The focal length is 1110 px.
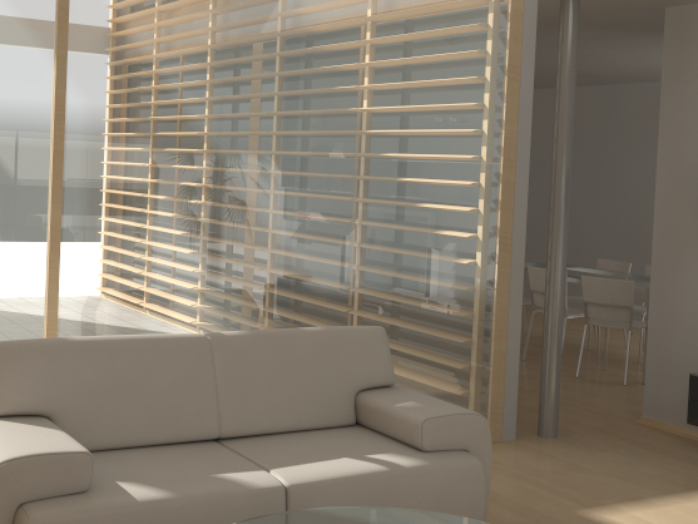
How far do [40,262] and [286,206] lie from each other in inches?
49.3

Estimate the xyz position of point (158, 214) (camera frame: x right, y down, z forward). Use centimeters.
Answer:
(-91, -23, 539)

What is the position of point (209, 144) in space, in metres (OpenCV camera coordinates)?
(-0.68, -0.58, 5.48)

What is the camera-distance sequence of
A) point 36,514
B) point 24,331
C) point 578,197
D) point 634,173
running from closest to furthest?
1. point 36,514
2. point 24,331
3. point 634,173
4. point 578,197

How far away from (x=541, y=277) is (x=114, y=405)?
5.51 metres

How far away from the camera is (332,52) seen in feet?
18.9

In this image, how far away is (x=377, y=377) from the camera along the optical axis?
5030 millimetres

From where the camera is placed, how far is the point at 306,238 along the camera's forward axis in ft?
19.0

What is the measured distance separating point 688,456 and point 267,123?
3.08 meters

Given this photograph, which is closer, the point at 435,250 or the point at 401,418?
the point at 401,418

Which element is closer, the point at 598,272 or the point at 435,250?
the point at 435,250

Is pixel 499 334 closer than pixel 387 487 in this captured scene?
No

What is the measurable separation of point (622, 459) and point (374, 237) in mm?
1896

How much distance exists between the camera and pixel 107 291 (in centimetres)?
530

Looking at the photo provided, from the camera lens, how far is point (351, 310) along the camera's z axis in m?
5.97

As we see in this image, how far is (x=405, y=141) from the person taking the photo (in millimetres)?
6046

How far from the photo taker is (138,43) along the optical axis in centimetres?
525

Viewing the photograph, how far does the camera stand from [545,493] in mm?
5532

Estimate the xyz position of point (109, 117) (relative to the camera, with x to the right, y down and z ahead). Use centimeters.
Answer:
(-111, -68, 522)

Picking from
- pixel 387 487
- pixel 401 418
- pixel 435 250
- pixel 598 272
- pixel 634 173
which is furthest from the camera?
pixel 634 173

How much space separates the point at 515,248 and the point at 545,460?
4.03 ft

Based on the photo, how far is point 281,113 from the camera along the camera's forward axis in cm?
566

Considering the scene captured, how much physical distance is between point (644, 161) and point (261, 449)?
885 centimetres
